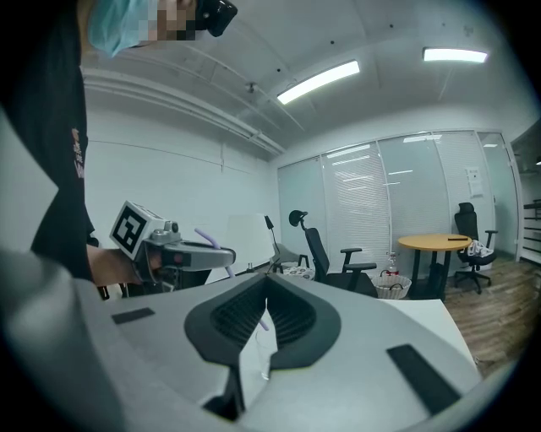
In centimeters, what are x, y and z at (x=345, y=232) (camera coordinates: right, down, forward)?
(132.3, 32.8, 206.9)

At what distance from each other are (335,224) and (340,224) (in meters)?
0.09

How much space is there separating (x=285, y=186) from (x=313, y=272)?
2.04 metres

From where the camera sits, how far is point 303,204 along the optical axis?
262.1cm

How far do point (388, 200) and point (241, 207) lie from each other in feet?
8.53

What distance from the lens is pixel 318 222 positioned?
2406mm

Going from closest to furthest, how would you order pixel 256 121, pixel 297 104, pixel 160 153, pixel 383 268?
pixel 160 153 → pixel 383 268 → pixel 297 104 → pixel 256 121

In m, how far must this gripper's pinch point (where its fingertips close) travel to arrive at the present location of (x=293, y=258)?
1.61

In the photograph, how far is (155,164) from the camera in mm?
1396

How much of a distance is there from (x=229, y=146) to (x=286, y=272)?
8.235 ft

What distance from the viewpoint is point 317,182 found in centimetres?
241.6

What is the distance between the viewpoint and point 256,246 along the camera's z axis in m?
0.44

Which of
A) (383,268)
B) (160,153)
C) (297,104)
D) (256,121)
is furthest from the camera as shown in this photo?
(256,121)

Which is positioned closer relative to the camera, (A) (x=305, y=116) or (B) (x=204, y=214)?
(B) (x=204, y=214)

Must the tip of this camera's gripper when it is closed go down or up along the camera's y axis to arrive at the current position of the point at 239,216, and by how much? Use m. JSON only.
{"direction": "up", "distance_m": 0.044}

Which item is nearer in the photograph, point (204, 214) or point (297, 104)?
point (204, 214)

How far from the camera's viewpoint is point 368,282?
0.96 m

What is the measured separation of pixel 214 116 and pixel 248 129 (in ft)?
2.12

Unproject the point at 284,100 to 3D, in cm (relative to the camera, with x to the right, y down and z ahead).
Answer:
(20.3, -168.6, 152.2)

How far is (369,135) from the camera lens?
1.72 m

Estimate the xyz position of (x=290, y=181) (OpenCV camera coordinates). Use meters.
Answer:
(0.445, -0.734, 2.832)

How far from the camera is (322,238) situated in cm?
234.0

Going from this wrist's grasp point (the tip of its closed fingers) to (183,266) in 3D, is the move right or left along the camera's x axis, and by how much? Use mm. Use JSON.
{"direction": "left", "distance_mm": 111}

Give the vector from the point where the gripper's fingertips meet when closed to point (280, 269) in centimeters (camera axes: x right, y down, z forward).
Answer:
(10.2, 50.7, 111.3)

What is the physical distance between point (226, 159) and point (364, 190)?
2.58m

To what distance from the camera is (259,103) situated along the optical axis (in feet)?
7.38
